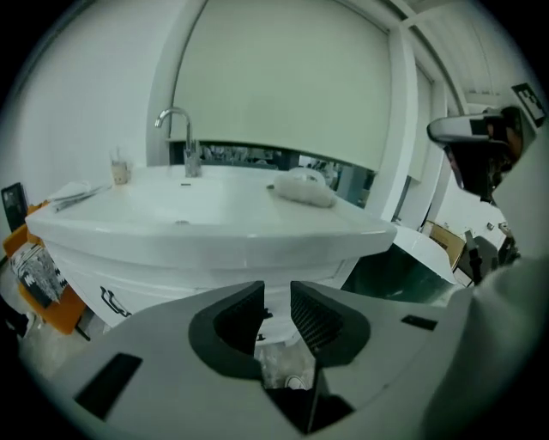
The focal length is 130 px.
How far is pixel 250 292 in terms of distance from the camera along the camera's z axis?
0.256ft

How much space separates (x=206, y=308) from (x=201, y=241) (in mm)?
89

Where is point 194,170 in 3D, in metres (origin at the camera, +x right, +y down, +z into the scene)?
(-0.314, -0.188, 0.438)

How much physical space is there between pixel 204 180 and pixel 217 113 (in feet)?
1.483

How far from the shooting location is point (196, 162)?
437 millimetres

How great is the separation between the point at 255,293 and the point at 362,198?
4.792 ft

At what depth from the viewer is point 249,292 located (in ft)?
0.256

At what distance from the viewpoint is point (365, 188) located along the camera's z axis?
1.141 m

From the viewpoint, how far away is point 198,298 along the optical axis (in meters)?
0.064

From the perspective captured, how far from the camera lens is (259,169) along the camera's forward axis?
580 mm

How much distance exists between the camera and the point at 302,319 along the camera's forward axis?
82 millimetres

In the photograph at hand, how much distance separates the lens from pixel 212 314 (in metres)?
0.051

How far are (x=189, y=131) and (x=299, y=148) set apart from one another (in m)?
0.592

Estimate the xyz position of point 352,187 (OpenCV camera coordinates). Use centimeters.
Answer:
(81.0, -33.0, 123.0)

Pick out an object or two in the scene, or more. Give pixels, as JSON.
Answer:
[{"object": "white vanity", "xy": [214, 250]}, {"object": "black handle", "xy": [109, 299]}]
